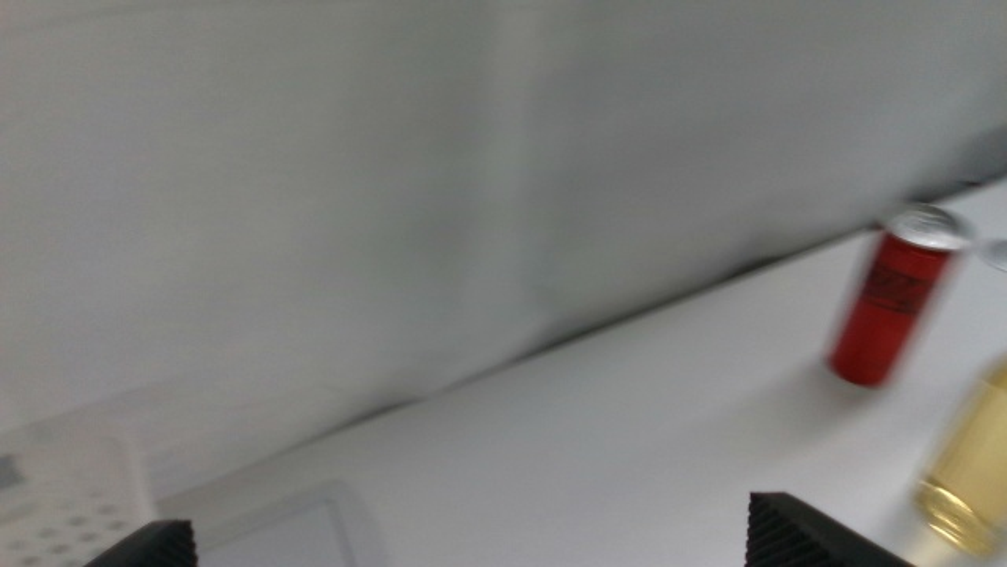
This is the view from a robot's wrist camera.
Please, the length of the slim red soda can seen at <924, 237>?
138 mm

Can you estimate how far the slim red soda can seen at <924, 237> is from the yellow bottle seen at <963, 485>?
165 mm

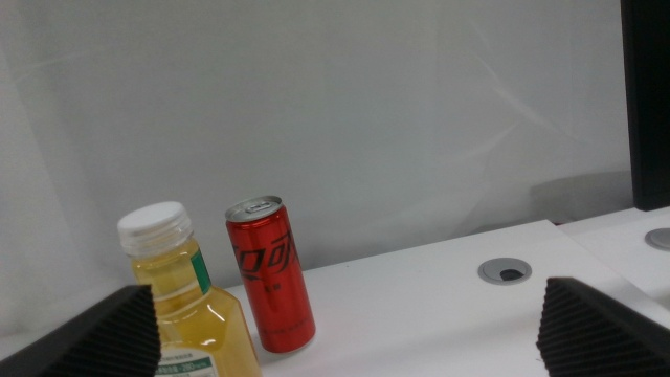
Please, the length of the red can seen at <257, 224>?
151 mm

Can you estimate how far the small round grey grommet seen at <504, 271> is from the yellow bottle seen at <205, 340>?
366 mm

